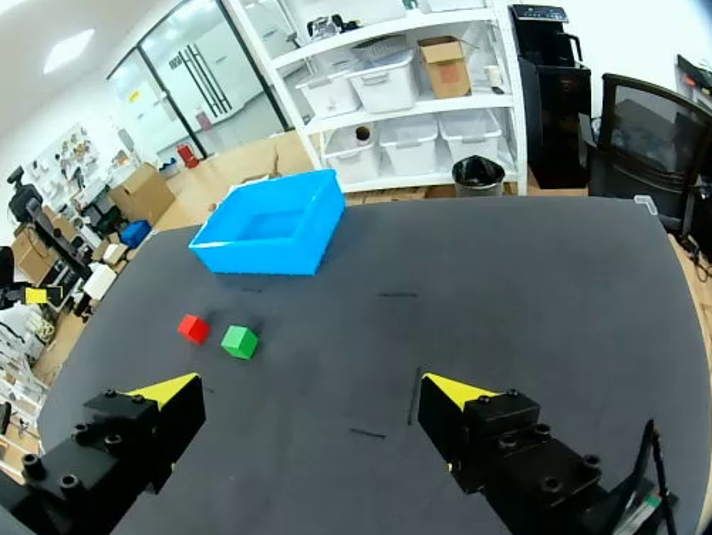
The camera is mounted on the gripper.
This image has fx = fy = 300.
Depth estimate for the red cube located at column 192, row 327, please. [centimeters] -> Its depth is about 37.7 centimeters.
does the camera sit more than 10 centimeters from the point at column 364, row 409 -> Yes.
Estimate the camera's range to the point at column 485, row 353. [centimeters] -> I'd estimate 26.4 centimeters.
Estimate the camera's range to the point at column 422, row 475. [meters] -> It's about 0.203 meters away.
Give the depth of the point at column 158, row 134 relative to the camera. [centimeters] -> About 349.2 centimeters.
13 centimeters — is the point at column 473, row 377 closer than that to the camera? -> No.
